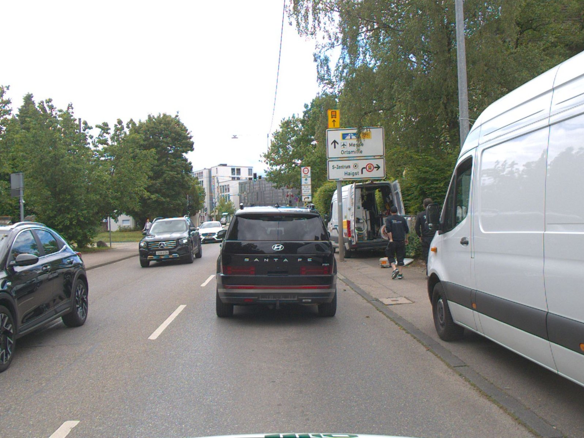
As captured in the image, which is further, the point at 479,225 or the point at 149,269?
the point at 149,269

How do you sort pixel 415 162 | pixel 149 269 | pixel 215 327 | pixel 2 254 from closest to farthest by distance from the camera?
pixel 2 254, pixel 215 327, pixel 415 162, pixel 149 269

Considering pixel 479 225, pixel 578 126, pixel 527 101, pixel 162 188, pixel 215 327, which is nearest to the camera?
pixel 578 126

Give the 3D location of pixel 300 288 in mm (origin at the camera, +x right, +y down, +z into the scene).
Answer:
(115, 935, 8316)

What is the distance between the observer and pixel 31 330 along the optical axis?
267 inches

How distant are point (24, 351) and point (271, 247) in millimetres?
3384

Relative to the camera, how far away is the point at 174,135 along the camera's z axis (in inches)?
2199

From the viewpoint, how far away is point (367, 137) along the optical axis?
67.3 ft

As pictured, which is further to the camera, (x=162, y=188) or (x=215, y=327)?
(x=162, y=188)

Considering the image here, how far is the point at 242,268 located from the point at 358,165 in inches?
505

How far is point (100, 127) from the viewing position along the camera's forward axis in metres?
32.1

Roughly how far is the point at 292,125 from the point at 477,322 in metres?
57.3

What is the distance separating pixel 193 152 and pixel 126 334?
51892mm

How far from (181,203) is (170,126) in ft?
23.8

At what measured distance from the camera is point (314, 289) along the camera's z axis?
839cm

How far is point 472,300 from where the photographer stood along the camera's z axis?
6241mm

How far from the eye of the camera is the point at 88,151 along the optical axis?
106 ft

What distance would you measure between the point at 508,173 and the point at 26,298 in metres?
5.24

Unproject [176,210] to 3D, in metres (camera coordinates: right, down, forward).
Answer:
(-13.38, -0.96, 68.29)

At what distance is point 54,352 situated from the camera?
6.76 metres

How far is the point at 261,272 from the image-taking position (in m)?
8.29

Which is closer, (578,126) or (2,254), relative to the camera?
(578,126)

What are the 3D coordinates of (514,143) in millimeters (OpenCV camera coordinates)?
(1967, -637, 5238)
